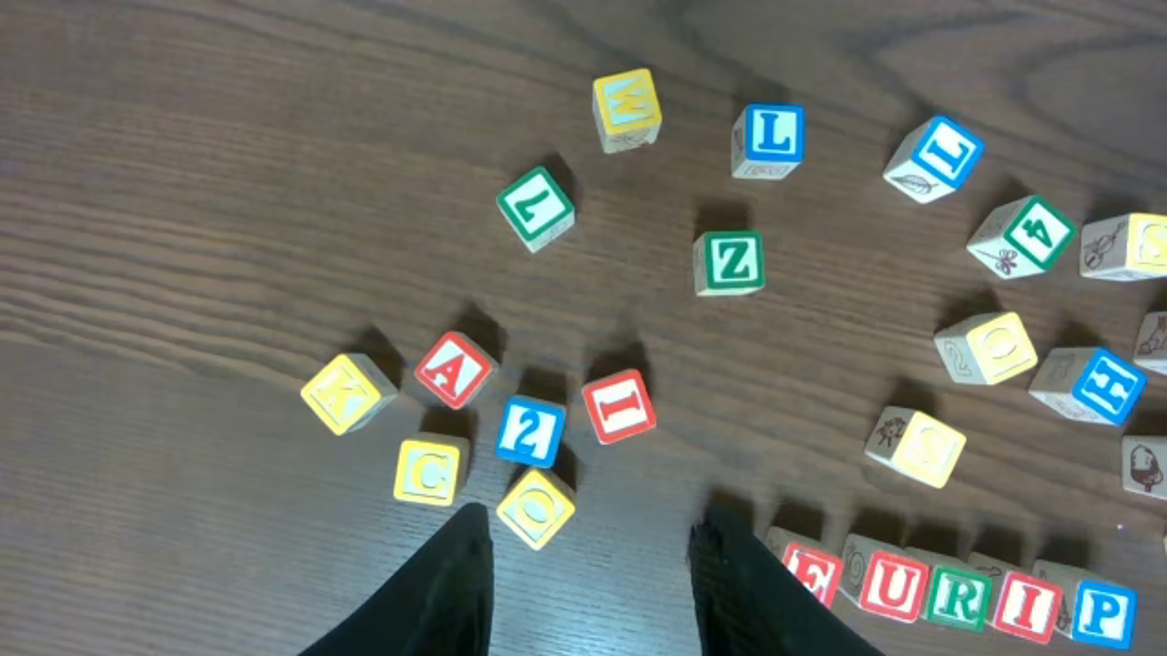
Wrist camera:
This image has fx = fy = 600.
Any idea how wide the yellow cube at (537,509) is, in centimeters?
3.1
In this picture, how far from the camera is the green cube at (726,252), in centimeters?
30.2
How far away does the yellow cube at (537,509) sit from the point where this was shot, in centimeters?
29.5
